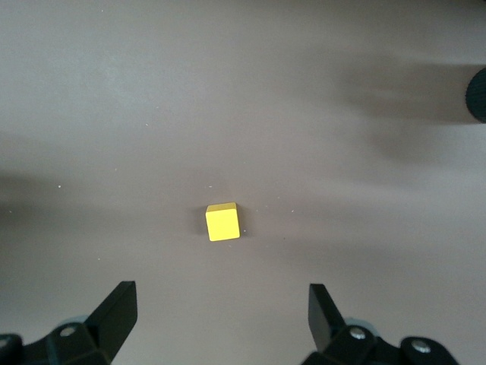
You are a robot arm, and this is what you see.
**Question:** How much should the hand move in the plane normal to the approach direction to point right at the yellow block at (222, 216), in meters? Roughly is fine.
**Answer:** 0.02 m left, 0.03 m down

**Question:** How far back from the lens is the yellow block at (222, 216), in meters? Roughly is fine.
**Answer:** 0.47 m

